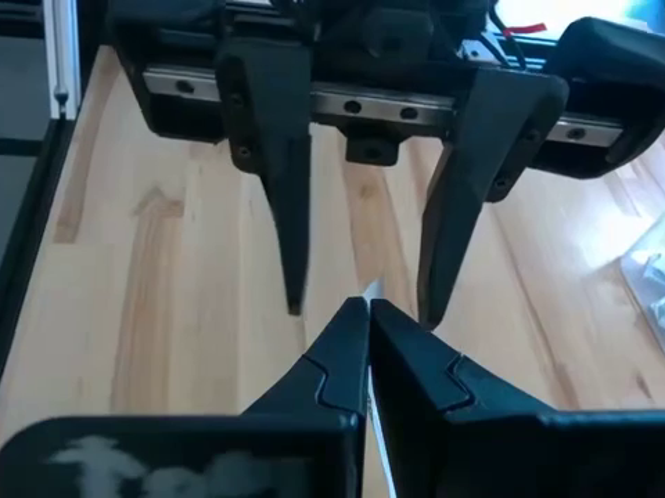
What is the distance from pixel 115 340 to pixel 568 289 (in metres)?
0.355

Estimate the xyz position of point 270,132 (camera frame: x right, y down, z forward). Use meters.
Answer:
(-0.018, -0.035, 0.136)

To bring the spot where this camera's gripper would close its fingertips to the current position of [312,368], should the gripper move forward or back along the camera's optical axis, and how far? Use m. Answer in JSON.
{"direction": "back", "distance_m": 0.039}

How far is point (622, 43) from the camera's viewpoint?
137mm

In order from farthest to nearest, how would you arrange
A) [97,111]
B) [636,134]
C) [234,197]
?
[97,111] → [234,197] → [636,134]

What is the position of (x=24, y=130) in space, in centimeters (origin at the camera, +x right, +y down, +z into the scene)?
(-96.6, -37.1, 140.8)

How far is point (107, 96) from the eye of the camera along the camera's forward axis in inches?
16.21

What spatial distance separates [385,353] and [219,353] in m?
0.236

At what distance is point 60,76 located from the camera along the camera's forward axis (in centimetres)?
38.3

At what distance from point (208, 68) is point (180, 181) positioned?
234 millimetres

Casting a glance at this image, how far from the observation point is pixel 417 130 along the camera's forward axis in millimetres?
167

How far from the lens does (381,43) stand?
0.486 feet

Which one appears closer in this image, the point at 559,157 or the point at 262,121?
the point at 262,121

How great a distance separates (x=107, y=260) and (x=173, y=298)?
5.7cm

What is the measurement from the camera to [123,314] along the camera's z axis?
30.5 cm

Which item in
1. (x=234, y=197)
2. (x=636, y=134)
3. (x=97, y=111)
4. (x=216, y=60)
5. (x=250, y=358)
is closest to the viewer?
(x=216, y=60)

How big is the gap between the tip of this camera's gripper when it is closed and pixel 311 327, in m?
0.219

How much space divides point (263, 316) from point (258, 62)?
217 mm

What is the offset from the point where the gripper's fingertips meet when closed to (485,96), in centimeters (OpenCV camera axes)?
(3.5, -6.4, 2.6)

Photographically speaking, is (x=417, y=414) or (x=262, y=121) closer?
(x=417, y=414)

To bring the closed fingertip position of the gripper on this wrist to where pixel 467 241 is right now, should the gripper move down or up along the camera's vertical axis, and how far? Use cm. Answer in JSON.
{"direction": "up", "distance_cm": 2.0}

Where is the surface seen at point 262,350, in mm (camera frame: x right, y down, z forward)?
(-48, 69, 309)

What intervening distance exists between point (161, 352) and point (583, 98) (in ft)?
0.891

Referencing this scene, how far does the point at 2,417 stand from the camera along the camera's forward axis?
0.259m

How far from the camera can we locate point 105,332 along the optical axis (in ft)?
0.970

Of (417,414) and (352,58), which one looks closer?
(417,414)

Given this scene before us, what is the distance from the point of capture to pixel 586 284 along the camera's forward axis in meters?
0.391
